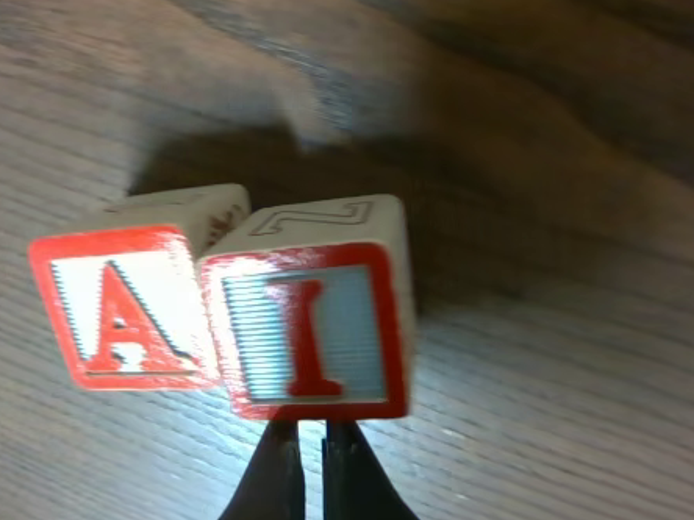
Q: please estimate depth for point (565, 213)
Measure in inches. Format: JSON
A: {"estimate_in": 3.7}
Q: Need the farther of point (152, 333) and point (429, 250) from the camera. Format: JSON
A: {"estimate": "point (429, 250)"}
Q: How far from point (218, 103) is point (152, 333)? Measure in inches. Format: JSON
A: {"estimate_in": 1.8}
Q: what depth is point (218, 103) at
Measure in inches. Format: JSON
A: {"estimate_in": 3.8}
